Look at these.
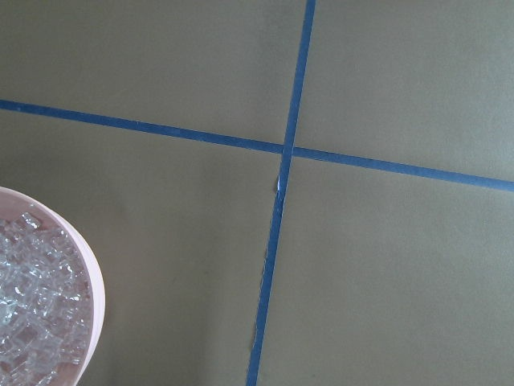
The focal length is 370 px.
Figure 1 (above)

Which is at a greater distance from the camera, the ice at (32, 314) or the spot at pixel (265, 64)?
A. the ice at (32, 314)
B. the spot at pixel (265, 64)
B.
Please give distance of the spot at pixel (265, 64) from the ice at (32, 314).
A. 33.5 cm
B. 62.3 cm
A.
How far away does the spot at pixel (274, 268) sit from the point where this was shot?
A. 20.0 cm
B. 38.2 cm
B.
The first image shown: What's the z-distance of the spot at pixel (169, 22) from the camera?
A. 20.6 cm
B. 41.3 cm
B.
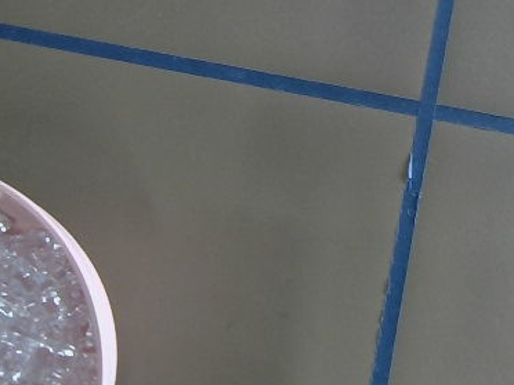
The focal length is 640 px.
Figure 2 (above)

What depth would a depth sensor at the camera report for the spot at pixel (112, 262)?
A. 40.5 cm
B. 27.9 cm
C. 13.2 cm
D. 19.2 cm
A.
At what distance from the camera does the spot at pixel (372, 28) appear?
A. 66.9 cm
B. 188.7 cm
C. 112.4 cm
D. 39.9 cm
D.
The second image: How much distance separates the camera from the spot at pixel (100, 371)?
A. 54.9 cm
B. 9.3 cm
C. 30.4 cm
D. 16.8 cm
C.
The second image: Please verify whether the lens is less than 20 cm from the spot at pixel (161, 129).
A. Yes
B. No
B.
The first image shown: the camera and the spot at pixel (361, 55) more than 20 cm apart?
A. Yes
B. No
A.
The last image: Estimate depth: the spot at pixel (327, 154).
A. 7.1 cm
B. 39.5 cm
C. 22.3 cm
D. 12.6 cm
B.
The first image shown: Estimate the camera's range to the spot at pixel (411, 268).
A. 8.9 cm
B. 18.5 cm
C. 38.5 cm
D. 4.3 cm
C.
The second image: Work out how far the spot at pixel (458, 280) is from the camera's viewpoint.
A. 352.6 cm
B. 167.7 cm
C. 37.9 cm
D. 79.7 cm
C.
